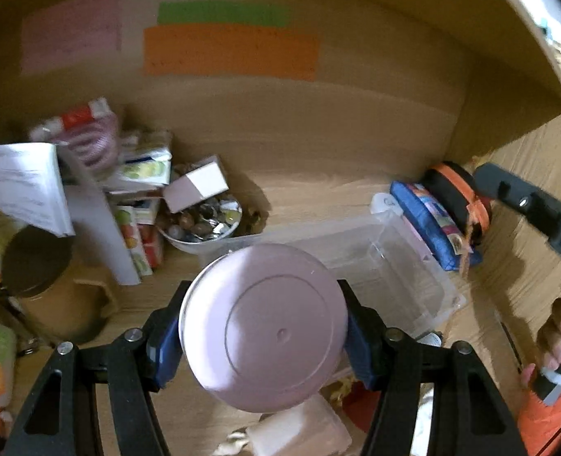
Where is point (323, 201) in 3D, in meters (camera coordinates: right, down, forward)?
(0.072, -0.044, 0.418)

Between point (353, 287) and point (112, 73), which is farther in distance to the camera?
point (353, 287)

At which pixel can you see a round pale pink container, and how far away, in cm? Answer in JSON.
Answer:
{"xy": [265, 325], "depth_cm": 7.7}

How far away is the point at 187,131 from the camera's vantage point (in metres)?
0.276

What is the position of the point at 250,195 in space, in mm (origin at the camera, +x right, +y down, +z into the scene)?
(-44, -48, 369)

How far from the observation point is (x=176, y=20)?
18.1 cm

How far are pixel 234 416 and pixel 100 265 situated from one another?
20.7 centimetres

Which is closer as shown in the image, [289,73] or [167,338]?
[167,338]

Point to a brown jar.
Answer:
[48,284]

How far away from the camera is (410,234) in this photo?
0.957ft

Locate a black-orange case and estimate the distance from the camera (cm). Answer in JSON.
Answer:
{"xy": [459, 193], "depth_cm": 33.6}

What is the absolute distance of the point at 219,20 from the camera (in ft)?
0.642

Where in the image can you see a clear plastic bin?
[401,279]

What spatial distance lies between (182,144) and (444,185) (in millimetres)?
411

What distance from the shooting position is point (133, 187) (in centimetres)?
19.3

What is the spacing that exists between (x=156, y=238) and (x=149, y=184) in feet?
0.265

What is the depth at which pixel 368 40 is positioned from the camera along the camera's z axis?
247 millimetres

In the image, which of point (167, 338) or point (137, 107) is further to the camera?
point (137, 107)

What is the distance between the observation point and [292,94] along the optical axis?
282 millimetres

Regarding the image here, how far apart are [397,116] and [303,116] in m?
0.160

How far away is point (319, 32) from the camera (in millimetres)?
231

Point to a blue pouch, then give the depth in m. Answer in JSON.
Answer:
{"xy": [433, 221], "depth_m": 0.347}
